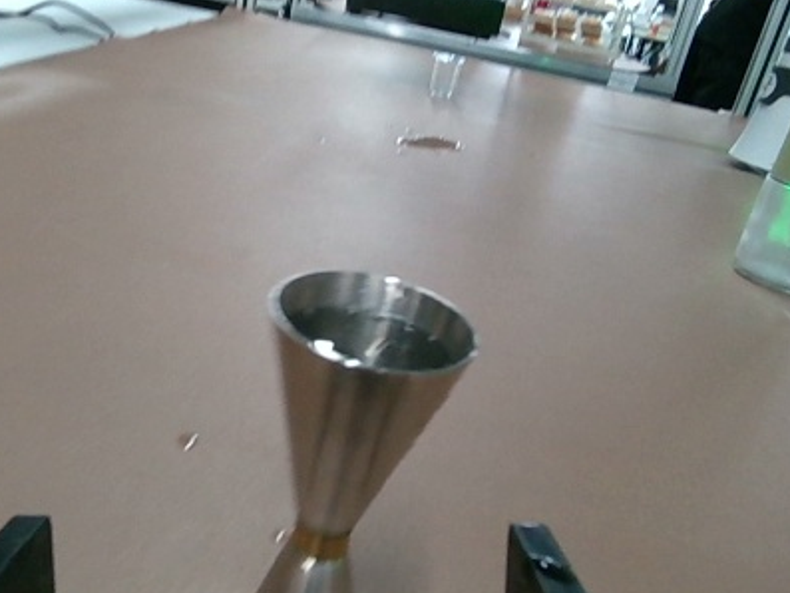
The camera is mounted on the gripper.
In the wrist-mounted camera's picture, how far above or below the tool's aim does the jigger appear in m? up 0.031
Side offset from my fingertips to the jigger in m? right 0.014
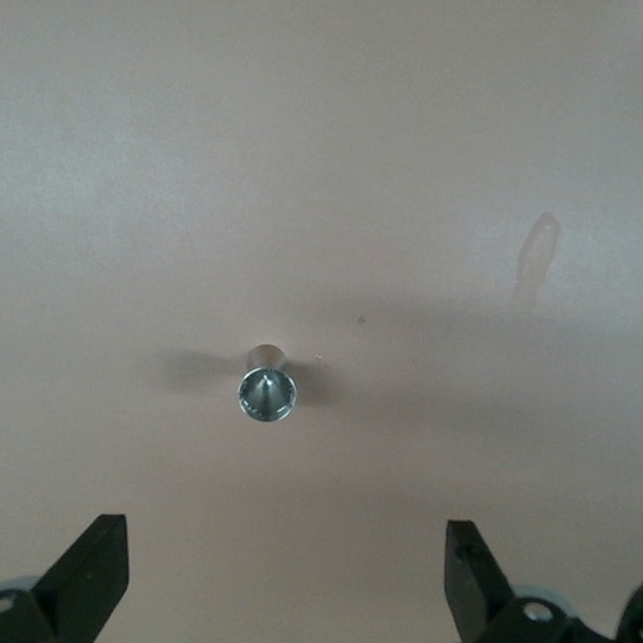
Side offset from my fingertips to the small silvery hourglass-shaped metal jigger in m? left 0.035
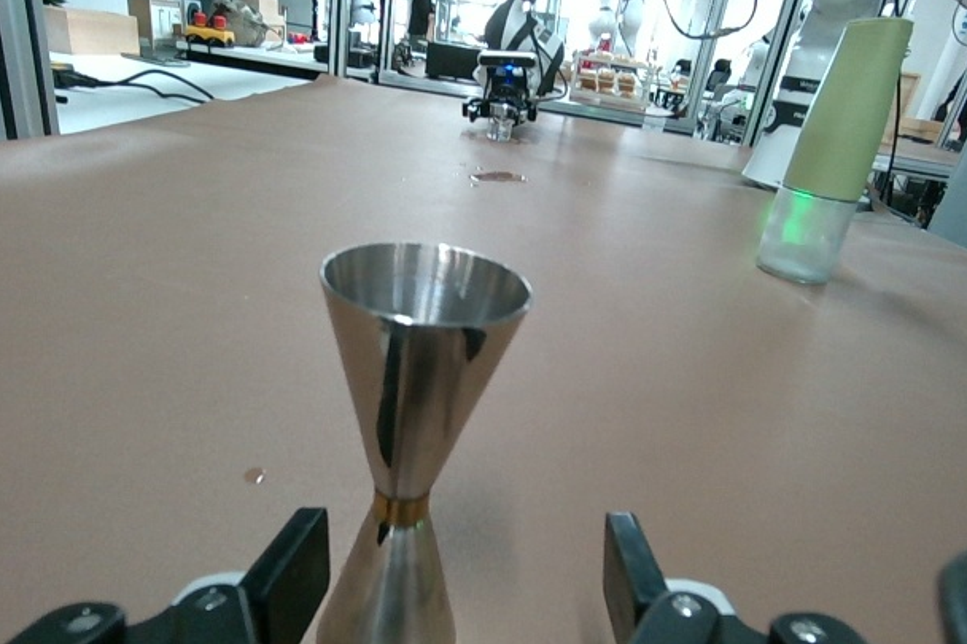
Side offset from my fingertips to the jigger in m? left 0.004
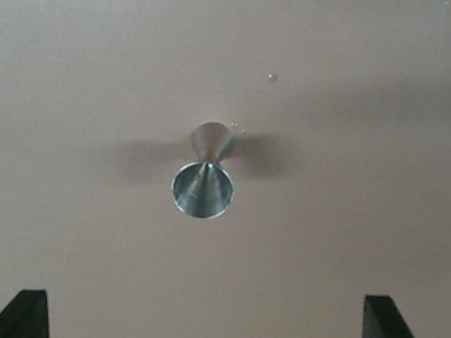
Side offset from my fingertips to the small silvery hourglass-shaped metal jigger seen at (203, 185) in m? left 0.020
